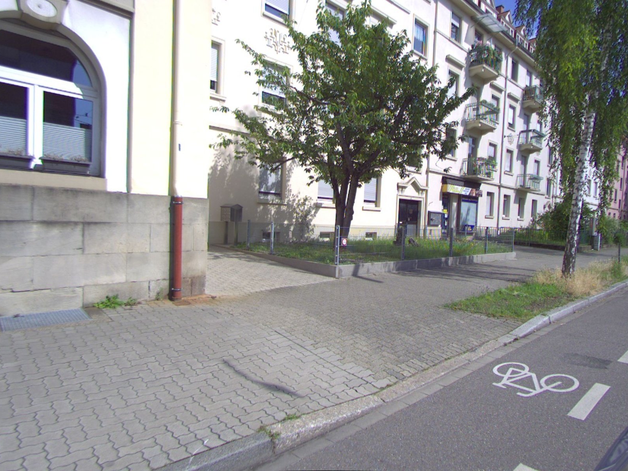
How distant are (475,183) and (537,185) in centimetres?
1136

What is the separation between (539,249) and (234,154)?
16.6 metres

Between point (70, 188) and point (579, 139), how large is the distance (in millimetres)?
11134

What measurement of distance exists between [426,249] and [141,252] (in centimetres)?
803

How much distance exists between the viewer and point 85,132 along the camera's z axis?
18.8 feet

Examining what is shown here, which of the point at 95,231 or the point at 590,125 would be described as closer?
the point at 95,231

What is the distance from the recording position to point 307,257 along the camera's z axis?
996 cm

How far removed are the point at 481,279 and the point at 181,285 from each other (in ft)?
22.8

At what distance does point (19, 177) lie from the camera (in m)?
4.94

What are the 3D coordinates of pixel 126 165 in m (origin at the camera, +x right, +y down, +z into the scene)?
(-2.72, -0.99, 5.77)

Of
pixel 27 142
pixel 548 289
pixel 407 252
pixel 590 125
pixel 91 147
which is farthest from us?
pixel 407 252

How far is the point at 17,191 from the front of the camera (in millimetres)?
4827

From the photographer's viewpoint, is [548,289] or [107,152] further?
[548,289]

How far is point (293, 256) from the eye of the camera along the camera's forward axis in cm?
996

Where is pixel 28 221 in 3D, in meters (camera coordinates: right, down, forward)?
(-3.49, -0.17, 4.92)

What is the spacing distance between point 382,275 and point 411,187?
1215 centimetres

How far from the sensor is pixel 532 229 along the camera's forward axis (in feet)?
85.0

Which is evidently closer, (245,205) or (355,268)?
(355,268)

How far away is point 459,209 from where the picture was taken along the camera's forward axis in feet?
77.2

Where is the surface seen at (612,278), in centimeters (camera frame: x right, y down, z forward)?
(870, 119, 1100)

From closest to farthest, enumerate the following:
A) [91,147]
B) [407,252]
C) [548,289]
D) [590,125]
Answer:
[91,147] → [548,289] → [590,125] → [407,252]

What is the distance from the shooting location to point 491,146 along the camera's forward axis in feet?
86.1

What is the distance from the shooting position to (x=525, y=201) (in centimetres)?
3062
